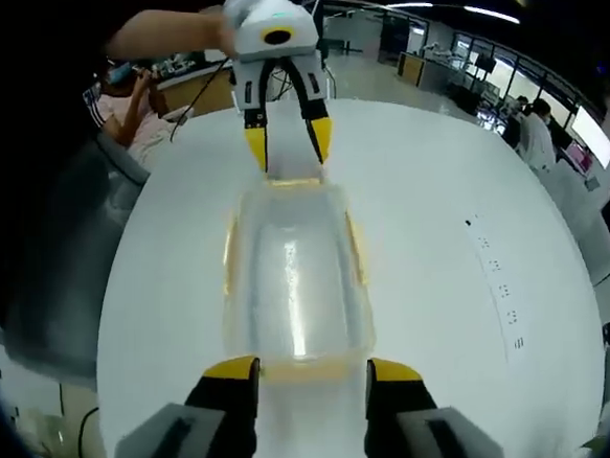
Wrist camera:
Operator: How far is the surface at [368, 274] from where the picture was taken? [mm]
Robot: 245 millimetres.
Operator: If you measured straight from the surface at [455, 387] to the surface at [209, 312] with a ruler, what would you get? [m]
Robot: 0.295 metres.
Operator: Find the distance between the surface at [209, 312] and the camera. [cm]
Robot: 21.8 centimetres.
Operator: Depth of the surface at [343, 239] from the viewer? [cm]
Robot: 27.6 centimetres.
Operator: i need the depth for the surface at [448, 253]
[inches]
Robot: 10.3 inches.
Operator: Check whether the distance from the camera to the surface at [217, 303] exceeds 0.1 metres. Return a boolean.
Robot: True
